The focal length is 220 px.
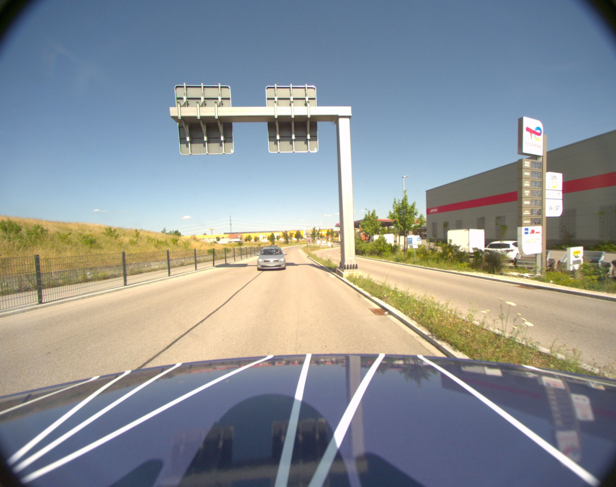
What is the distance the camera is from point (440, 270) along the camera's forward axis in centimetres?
1132

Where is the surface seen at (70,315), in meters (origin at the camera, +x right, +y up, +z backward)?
(-6.09, -1.78, -5.51)

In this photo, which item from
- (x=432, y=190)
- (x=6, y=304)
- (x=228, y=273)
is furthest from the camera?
(x=432, y=190)

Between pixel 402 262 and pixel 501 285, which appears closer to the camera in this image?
pixel 501 285

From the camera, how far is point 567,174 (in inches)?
733

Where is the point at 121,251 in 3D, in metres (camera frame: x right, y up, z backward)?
(-17.88, -0.57, -20.63)

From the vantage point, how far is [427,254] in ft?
45.8

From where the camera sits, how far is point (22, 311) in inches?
223

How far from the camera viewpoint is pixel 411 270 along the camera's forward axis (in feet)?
39.3

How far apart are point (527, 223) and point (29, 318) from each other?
16.0 m

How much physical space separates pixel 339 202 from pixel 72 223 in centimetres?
3599

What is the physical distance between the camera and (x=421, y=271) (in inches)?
447

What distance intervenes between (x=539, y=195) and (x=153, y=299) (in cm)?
1507

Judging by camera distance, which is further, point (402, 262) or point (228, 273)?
point (402, 262)

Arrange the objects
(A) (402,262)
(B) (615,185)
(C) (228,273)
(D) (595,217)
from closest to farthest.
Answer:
(C) (228,273) < (A) (402,262) < (B) (615,185) < (D) (595,217)

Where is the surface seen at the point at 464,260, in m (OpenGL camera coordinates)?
(8.59, -0.79, -11.92)

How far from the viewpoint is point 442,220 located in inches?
1314

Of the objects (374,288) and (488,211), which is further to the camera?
(488,211)

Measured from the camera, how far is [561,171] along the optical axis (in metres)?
19.0

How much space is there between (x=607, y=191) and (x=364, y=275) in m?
21.1

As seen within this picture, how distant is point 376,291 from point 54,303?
10157 mm

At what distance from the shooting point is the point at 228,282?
9856mm

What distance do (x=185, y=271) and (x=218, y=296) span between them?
10.3 metres
